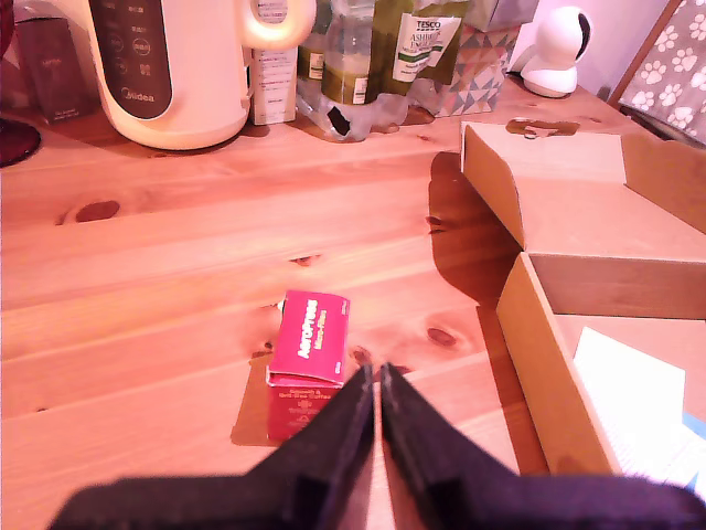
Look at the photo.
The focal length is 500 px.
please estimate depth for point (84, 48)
51.6 cm.
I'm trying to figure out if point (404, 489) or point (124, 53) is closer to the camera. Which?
Point (404, 489).
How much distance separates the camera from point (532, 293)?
34.6 cm.
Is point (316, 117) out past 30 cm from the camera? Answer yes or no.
Yes.
